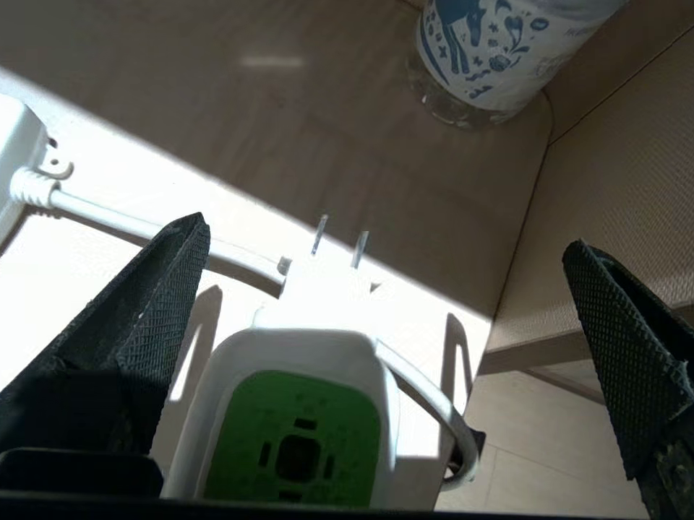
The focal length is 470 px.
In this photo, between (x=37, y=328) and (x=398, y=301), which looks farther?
(x=398, y=301)

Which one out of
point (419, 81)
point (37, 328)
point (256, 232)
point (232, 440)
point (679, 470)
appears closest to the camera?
point (679, 470)

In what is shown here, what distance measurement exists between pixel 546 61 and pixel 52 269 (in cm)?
22.1

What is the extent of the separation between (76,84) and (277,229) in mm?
111

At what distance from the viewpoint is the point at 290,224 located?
21.1 centimetres

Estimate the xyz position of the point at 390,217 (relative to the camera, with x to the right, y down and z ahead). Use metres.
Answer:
(0.021, -0.021, 0.226)

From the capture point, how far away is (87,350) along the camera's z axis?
0.072 metres

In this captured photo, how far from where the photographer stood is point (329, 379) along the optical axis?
109mm

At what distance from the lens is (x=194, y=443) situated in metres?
0.101

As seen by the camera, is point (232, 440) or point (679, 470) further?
point (232, 440)

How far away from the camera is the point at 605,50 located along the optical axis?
22.2 centimetres

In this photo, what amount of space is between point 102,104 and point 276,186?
0.085m

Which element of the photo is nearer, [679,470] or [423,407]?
[679,470]

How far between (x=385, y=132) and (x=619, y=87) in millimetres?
113

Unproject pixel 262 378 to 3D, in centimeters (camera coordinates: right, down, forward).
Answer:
(-2.0, 2.7, 10.5)

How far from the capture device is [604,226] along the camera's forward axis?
17.1 centimetres

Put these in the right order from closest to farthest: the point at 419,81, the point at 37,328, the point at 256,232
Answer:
the point at 37,328 → the point at 256,232 → the point at 419,81

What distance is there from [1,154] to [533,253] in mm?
218

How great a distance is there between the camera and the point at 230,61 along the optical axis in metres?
0.232

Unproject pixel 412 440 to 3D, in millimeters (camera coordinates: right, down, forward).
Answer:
(27, 75, 193)

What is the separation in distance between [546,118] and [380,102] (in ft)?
0.336

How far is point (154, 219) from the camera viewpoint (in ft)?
0.644

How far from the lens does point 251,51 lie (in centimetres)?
23.6
